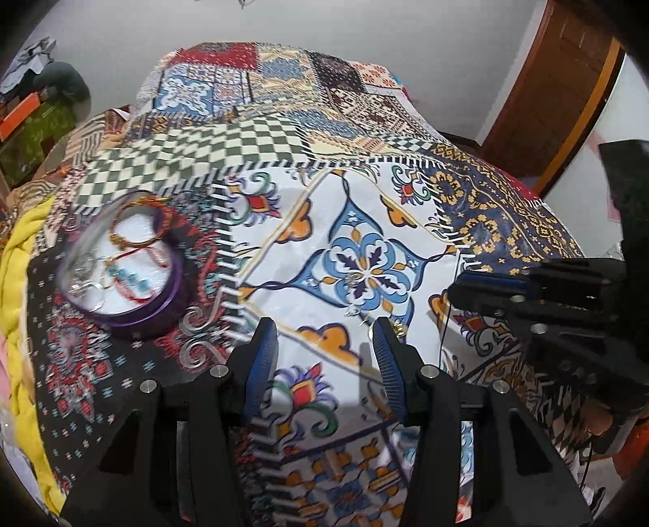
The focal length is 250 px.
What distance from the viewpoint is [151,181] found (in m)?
0.177

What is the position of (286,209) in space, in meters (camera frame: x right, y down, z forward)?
(-0.029, -0.039, 0.185)

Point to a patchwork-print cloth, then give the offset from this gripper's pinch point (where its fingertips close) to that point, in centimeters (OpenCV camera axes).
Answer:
[365, 170], offset (3.5, -11.5, 7.9)

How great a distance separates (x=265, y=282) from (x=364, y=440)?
11.4 cm

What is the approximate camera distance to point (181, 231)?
168mm

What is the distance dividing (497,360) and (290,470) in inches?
6.28

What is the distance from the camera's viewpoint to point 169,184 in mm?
178

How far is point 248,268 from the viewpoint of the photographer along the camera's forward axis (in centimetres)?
16.0

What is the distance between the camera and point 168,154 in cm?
19.6

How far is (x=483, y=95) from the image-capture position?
1.403 meters

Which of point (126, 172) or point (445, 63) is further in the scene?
point (445, 63)

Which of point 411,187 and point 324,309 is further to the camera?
point 411,187

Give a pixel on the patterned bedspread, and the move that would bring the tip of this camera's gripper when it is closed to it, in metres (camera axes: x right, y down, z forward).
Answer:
(506, 211), offset (0.183, -0.085, 0.069)

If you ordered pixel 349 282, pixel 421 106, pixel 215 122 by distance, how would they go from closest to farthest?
pixel 349 282 < pixel 215 122 < pixel 421 106

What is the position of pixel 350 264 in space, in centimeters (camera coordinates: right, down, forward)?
(1.8, 0.3, 18.3)

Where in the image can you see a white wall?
(324, 24)

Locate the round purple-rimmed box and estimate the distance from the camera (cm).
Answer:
[175, 292], 11.9 cm

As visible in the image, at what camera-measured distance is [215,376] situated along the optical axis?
7.1cm

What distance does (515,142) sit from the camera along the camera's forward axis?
1371mm

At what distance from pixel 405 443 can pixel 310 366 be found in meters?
0.075

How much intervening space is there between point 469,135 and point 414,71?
0.930 meters
